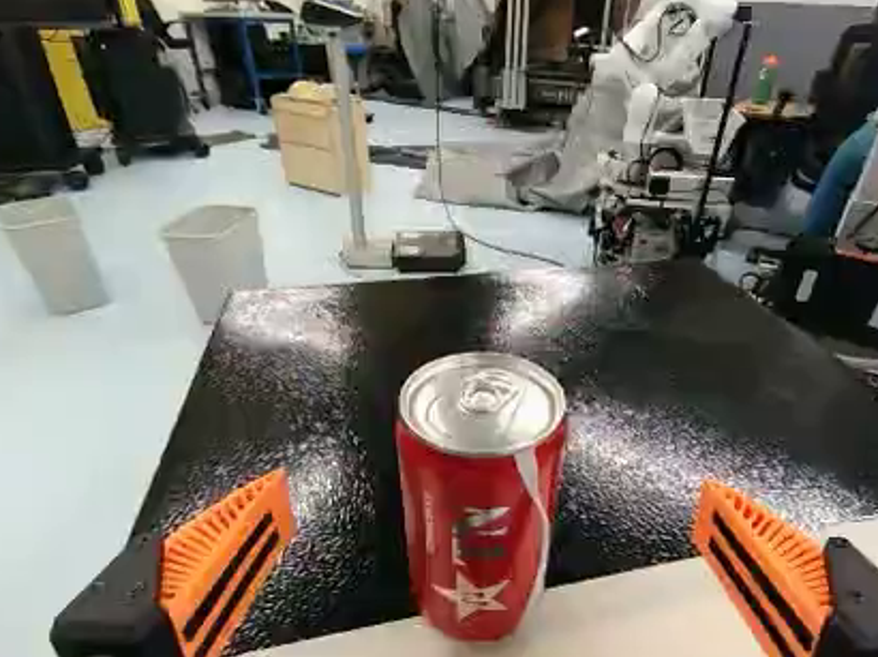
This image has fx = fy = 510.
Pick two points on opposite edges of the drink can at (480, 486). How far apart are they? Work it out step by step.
True span ≈ 11.6 cm
Edges: (480, 354), (480, 640)
Span in the image = 640 - 354 = 286 px
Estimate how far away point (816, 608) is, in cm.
11.7
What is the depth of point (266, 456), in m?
0.301
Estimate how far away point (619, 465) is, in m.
0.300
